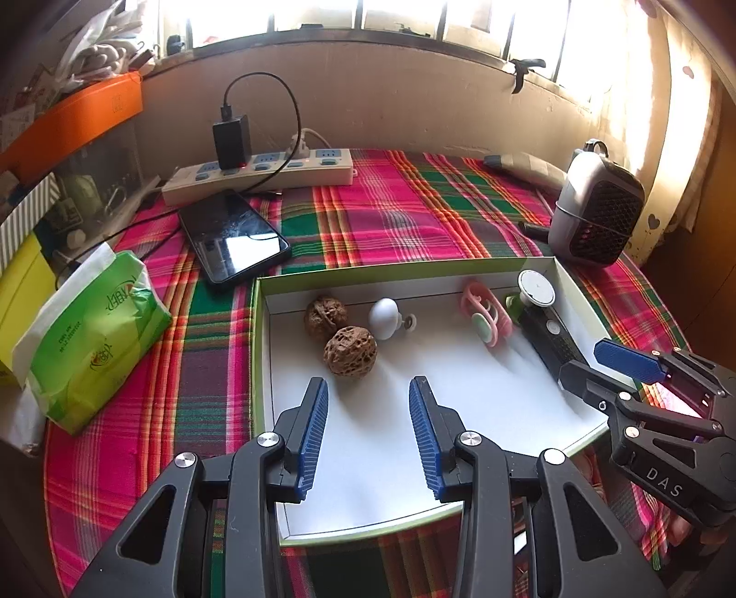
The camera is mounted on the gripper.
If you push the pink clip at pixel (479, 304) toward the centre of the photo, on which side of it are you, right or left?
right
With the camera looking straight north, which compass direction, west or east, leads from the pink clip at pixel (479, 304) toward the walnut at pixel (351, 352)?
west
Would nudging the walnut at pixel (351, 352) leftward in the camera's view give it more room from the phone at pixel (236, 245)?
no
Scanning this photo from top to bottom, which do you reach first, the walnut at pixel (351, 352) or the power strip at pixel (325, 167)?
the power strip
